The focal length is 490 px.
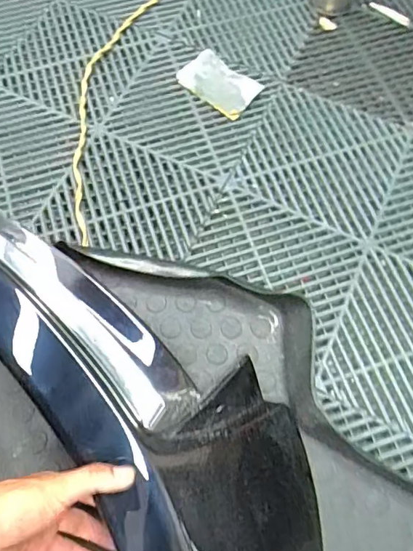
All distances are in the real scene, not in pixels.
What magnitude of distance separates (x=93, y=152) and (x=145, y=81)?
143mm

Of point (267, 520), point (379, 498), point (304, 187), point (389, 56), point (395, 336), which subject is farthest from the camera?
point (389, 56)

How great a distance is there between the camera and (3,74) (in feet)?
2.35

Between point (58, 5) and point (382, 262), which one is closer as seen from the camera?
point (382, 262)

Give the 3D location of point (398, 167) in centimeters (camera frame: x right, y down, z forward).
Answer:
(26.1, -14.7, 67.4)

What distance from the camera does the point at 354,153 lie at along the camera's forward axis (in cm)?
68.4

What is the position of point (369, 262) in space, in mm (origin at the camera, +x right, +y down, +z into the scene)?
(203, -17, 621)

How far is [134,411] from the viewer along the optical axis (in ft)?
1.52

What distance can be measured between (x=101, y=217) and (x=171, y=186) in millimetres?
102

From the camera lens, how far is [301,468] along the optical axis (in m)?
0.51

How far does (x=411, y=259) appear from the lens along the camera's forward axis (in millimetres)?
626

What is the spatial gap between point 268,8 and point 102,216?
1.472 ft

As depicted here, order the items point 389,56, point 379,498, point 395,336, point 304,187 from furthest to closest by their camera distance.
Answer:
point 389,56 > point 304,187 > point 395,336 > point 379,498

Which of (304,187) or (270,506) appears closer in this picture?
(270,506)

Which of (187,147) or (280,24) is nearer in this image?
(187,147)

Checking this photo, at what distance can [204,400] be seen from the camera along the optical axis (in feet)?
1.64

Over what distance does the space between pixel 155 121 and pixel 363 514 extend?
53.9 cm

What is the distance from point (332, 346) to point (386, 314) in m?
0.08

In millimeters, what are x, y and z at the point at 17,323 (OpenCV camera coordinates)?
(-179, 46, 462)

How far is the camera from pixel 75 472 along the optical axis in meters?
0.39

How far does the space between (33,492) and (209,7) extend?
2.387ft

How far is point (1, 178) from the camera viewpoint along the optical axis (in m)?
0.65

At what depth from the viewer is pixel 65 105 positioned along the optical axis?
0.71m
